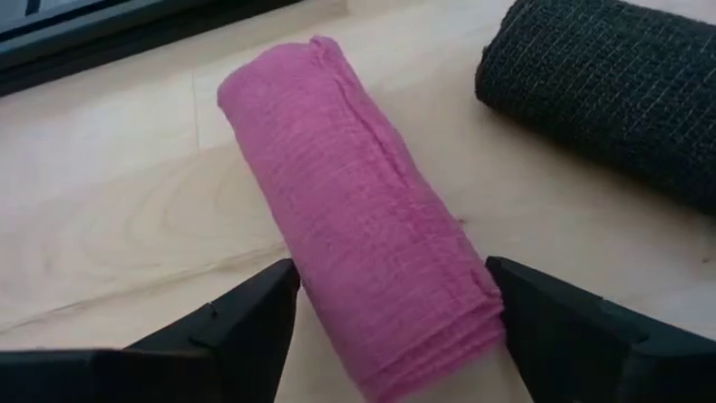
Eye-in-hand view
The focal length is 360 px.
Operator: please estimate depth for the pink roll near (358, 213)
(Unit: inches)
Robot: 3.5
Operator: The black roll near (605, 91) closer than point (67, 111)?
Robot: Yes
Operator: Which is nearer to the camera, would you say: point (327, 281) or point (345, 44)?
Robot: point (327, 281)
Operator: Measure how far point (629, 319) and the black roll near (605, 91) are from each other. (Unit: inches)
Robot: 2.6
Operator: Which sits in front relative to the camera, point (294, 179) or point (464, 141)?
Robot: point (294, 179)
